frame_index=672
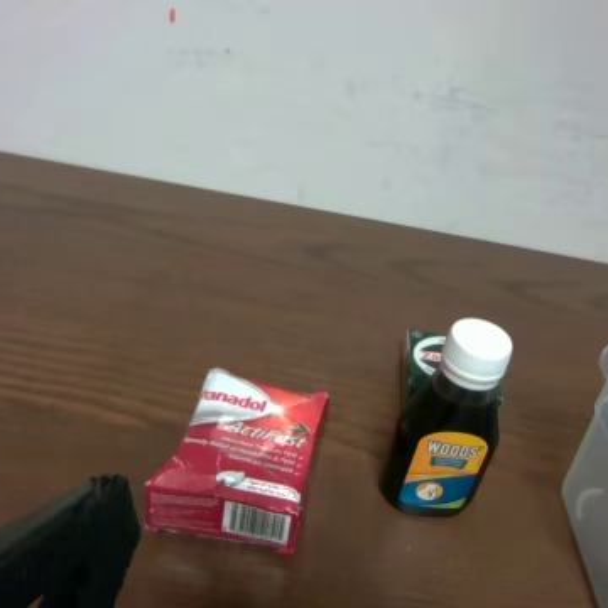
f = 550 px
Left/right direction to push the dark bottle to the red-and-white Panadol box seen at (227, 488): left.
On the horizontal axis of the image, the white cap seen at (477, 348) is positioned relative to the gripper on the right.
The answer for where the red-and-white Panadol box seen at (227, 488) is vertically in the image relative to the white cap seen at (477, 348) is down.
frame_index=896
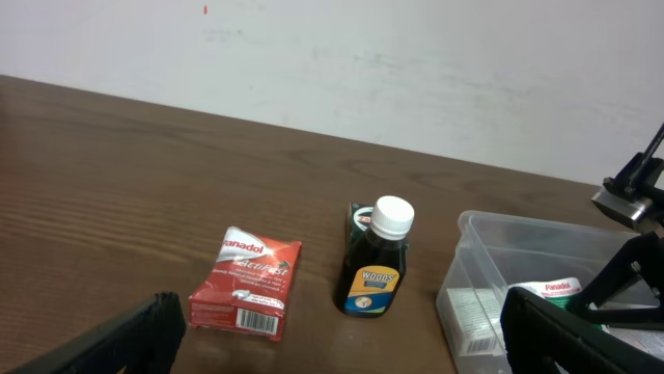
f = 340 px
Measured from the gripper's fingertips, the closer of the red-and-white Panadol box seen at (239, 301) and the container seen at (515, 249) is the red-and-white Panadol box.
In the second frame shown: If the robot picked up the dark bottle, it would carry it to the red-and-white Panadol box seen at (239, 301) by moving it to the left in the frame.
